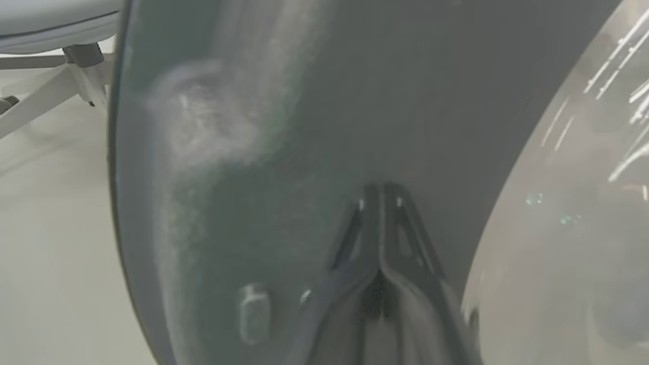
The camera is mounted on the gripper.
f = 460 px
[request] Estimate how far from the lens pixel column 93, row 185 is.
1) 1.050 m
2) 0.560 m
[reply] 1
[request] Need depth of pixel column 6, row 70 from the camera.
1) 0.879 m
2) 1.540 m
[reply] 2
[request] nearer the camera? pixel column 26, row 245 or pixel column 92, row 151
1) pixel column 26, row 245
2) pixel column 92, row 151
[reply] 1
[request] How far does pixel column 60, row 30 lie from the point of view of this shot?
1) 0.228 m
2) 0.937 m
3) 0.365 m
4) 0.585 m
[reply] 2
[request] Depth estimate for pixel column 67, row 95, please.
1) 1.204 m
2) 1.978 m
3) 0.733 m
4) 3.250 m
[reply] 1
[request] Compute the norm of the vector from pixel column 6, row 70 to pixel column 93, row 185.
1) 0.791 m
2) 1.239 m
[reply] 1
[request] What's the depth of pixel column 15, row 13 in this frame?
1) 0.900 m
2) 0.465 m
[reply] 1
